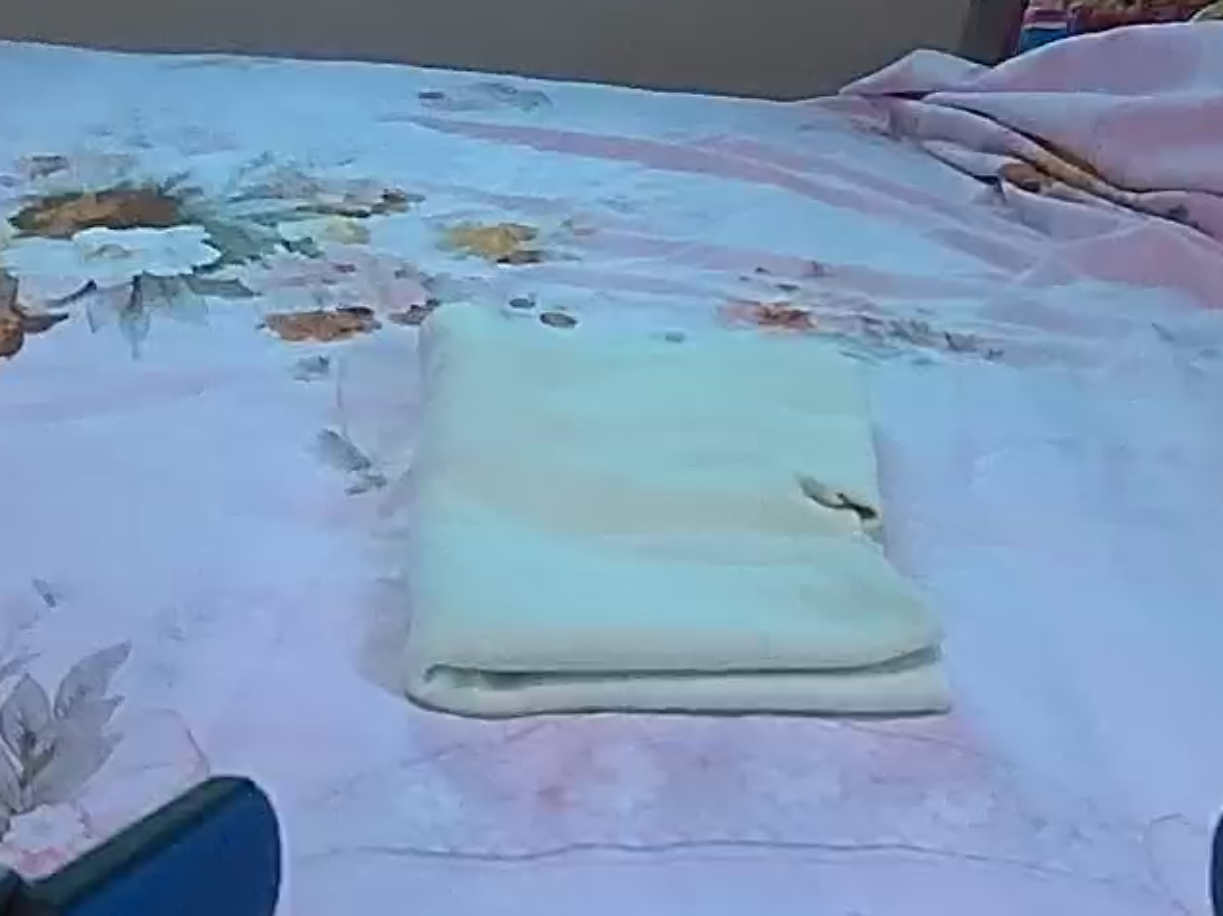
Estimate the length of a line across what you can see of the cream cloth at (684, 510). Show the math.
True size ≈ 18.0 cm
Edges: (411, 510), (872, 510)
Size in the image = 872 − 411 = 461 px
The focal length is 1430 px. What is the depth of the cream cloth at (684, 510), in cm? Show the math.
Depth = focal length × true size ÷ size in the image = 1430 × 18.0 ÷ 461 = 55.8 cm
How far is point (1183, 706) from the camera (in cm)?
50.2
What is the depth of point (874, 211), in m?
1.079
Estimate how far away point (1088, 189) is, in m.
1.101
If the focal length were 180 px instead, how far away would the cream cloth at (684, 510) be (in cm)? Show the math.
Depth = focal length × true size ÷ size in the image = 180 × 18.0 ÷ 461 = 7.0 cm
